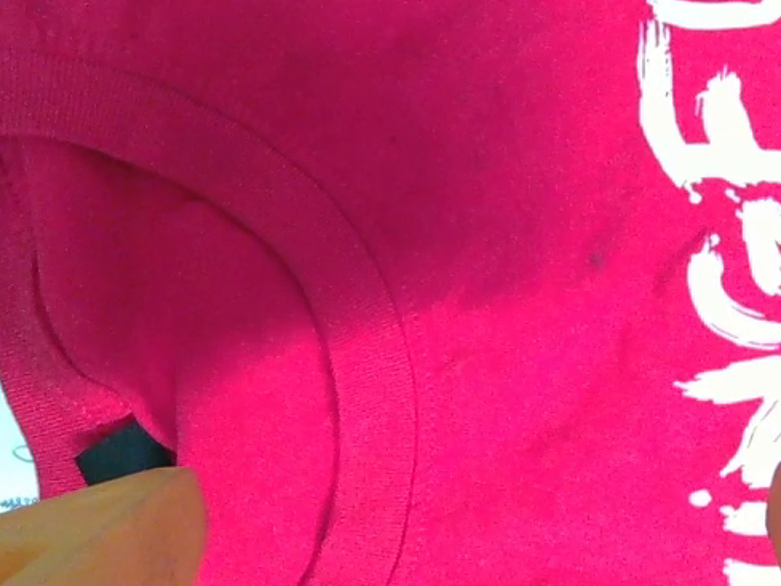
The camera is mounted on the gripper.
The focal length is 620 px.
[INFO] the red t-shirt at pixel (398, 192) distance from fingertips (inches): 3.5
